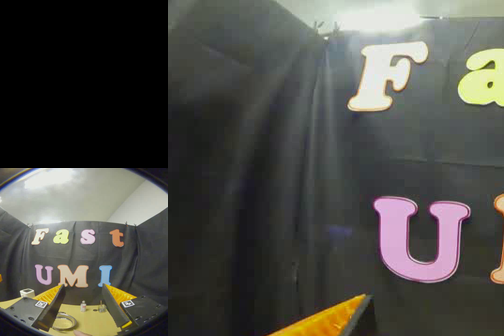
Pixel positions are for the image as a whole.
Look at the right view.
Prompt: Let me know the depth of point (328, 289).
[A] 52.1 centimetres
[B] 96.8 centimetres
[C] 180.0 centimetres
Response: B

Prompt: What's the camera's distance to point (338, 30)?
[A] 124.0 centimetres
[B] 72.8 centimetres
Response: A

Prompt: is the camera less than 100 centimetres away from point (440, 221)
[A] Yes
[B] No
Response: A

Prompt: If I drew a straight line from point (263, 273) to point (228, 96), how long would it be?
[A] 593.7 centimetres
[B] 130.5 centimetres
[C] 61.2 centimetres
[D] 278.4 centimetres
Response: C

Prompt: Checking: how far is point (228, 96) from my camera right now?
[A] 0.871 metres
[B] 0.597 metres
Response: A

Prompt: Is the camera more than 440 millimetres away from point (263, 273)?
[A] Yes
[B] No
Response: A

